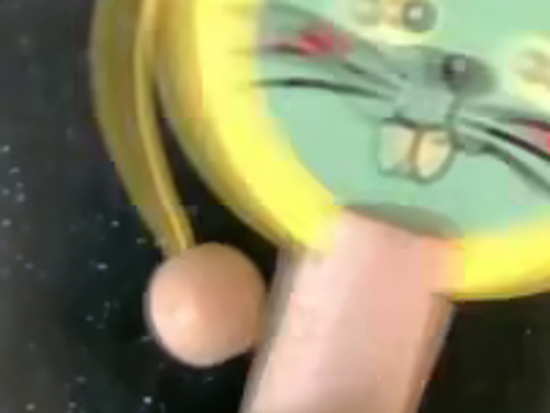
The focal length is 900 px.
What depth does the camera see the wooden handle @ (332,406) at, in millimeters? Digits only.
73
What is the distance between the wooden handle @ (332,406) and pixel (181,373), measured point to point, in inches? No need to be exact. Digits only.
1
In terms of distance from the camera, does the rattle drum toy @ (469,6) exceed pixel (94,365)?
no
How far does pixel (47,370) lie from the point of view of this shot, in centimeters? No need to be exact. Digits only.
9
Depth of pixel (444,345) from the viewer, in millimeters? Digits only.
91
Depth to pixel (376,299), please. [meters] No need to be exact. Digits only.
0.07
